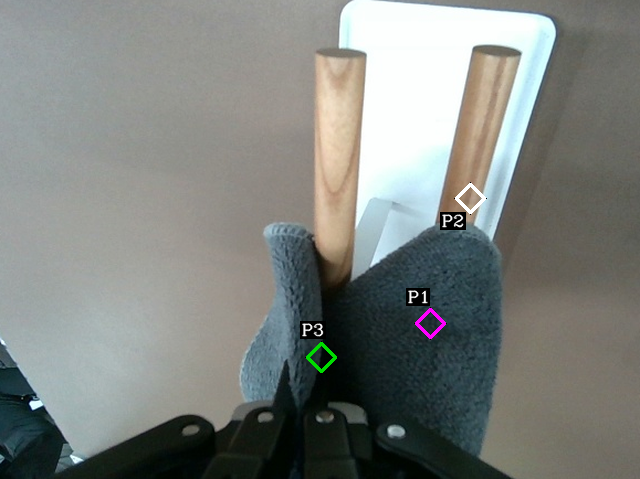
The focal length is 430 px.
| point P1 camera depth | 0.143 meters |
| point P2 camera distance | 0.152 meters |
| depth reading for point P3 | 0.144 meters |
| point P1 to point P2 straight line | 0.047 meters |
